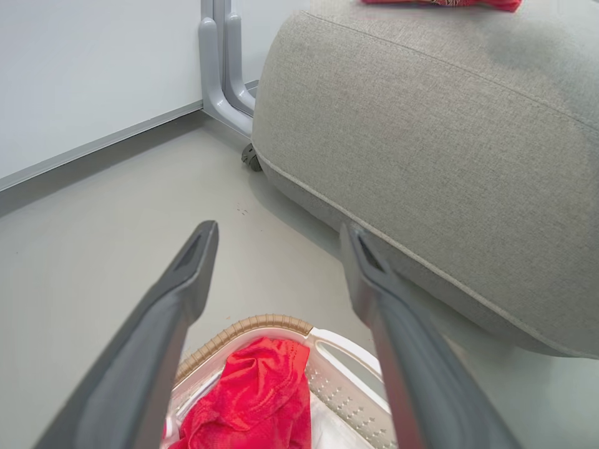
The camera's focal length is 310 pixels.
Report the point-to-point distance between the spot at pixel x=22, y=203 and the seat @ x=463, y=144.
A. 40.0 centimetres
B. 66.1 centimetres
C. 109.3 centimetres
D. 24.2 centimetres
-> B
The red cloth @ x=252, y=400 — depth?
A. 13.6 centimetres
B. 109.7 centimetres
C. 27.3 centimetres
D. 54.7 centimetres
-> C
Please tell me the depth of the seat @ x=463, y=144 as seen from the camera.
A. 31.3 centimetres
B. 48.0 centimetres
-> A
distance camera the spot at pixel x=208, y=434
A. 6.6 centimetres
B. 15.6 centimetres
C. 10.2 centimetres
D. 24.0 centimetres
-> D
If I drew a straight line from the red cloth @ x=252, y=400 to the grey post @ x=210, y=67, how long would it be?
A. 59.6 centimetres
B. 100.4 centimetres
-> A
Could you work out the distance between the spot at pixel x=185, y=385 and the spot at pixel x=57, y=231?
A. 17.6 centimetres
B. 38.3 centimetres
-> B
